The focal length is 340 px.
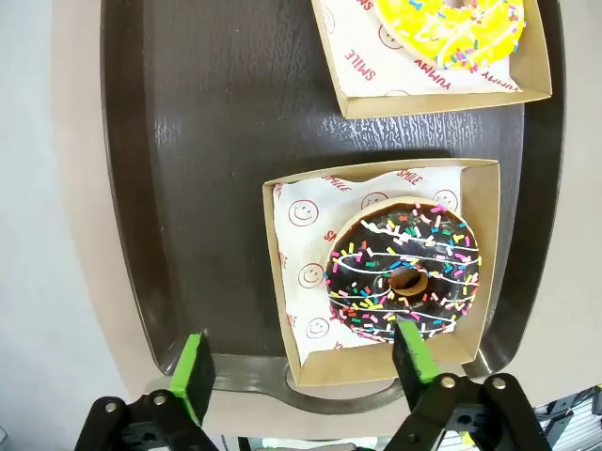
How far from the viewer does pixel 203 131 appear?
20.0cm

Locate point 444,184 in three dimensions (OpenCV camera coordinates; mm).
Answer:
(88, -28, 194)

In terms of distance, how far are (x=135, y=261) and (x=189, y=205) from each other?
0.054 m

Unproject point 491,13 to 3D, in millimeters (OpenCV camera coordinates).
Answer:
(100, -114, 132)

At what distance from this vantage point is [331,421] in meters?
0.285

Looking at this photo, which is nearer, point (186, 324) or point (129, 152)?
point (129, 152)

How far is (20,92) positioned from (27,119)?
2.6 centimetres

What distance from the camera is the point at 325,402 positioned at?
9.25 inches

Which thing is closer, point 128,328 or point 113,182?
point 113,182

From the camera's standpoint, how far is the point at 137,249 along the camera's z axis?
0.211 m

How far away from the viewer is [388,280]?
0.187 meters

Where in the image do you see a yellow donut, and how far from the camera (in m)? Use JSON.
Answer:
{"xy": [451, 28], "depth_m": 0.138}

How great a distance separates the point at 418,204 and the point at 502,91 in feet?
0.290

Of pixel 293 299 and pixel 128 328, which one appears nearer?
pixel 293 299

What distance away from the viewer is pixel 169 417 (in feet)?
0.265

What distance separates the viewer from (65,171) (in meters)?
0.213

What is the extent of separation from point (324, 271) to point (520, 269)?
14.6 cm

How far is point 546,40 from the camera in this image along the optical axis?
0.498ft
